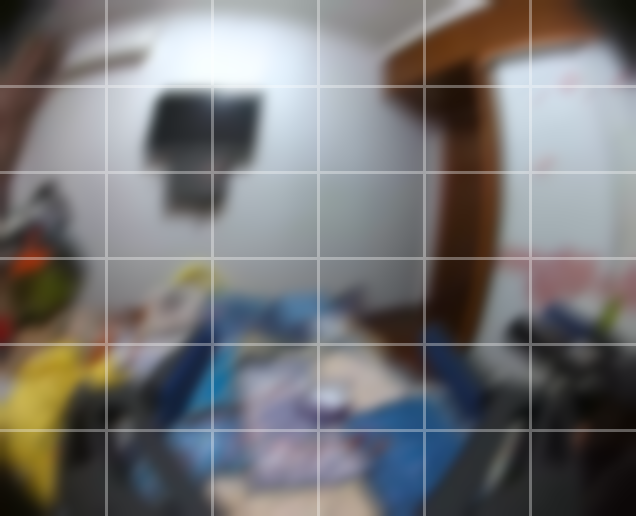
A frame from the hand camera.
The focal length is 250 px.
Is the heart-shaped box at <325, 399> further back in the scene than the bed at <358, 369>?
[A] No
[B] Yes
A
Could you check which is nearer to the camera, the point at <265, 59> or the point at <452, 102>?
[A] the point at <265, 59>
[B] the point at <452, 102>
A
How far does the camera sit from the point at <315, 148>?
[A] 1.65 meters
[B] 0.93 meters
A
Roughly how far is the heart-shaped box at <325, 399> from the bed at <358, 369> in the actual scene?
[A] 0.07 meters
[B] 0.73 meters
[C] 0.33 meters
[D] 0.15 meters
D
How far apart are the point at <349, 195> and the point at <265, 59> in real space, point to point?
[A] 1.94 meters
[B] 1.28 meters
B
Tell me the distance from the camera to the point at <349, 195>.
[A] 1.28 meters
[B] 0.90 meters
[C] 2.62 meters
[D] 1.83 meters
D
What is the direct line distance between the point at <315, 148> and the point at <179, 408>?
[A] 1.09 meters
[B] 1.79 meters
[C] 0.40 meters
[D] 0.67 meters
B
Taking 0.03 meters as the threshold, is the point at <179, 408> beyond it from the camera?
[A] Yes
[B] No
A
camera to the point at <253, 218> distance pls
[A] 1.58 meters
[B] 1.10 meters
A
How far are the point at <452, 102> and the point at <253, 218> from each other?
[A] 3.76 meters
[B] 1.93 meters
B
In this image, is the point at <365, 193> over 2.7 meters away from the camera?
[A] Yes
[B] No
B
